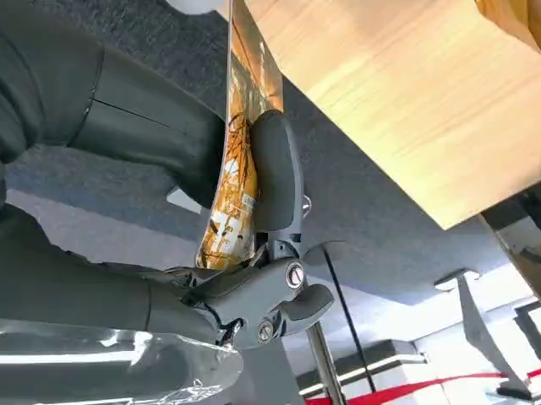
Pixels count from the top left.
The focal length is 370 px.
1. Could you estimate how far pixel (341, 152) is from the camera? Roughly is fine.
1.5 meters
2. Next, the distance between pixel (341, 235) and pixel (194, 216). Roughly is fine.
0.9 meters
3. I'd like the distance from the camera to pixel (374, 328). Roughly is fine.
4.4 meters
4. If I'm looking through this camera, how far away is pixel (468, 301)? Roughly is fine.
3.2 meters
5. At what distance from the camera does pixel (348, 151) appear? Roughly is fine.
1.6 meters
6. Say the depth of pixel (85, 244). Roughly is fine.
1.6 meters
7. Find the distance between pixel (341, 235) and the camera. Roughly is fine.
2.2 meters
